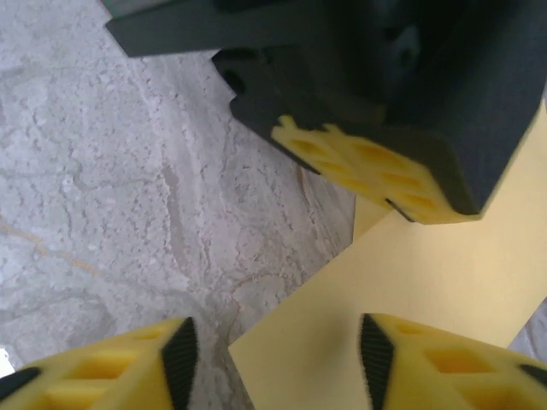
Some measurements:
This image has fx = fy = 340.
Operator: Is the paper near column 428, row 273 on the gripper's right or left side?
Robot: right
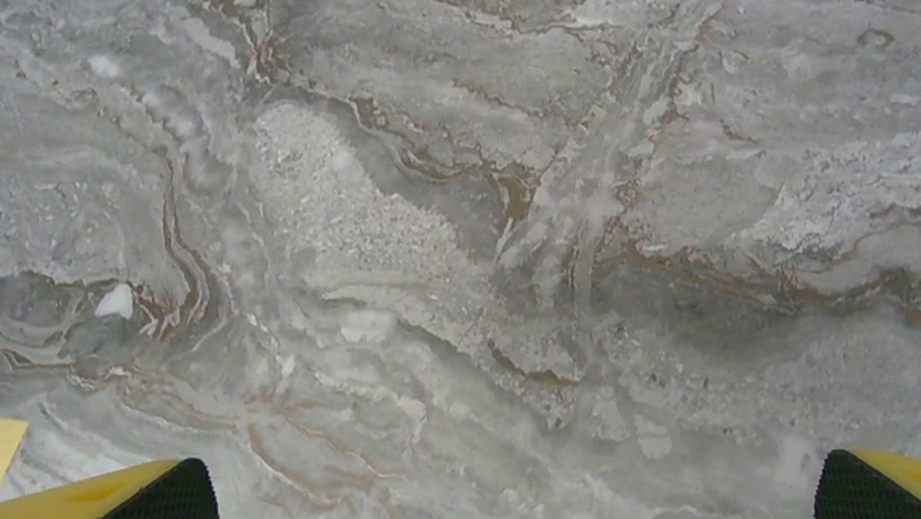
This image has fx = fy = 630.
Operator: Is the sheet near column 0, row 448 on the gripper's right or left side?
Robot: left
